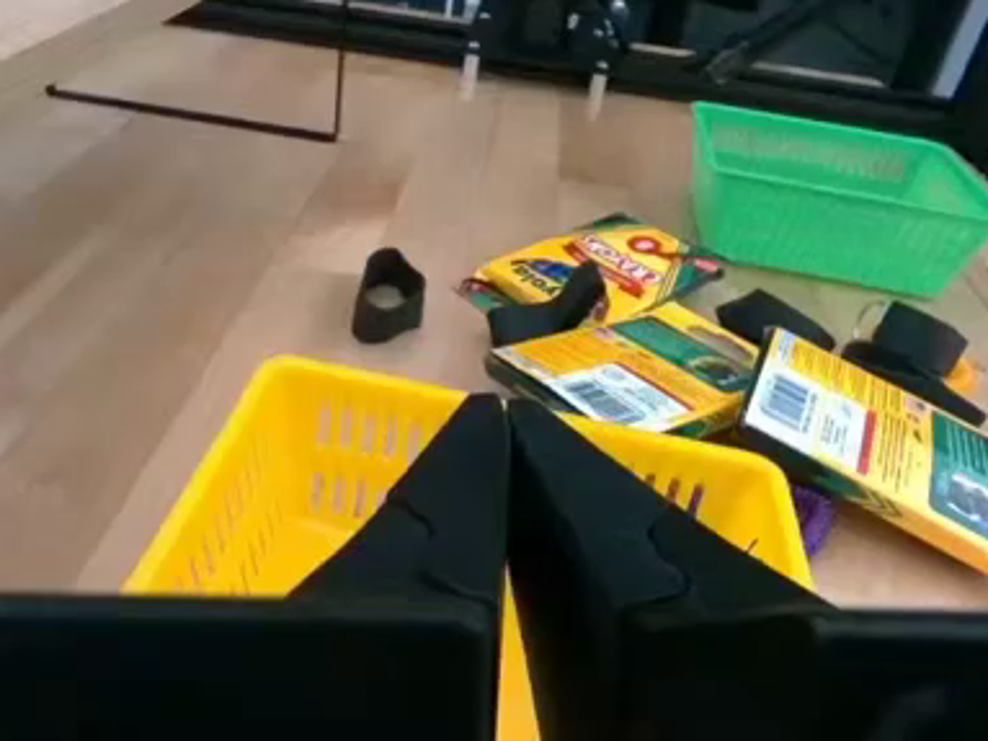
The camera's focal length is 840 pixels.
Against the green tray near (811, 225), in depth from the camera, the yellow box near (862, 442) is closer.
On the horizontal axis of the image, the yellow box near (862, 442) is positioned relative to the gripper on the right.
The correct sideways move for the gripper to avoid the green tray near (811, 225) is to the left.
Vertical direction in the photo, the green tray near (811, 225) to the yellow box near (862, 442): down.
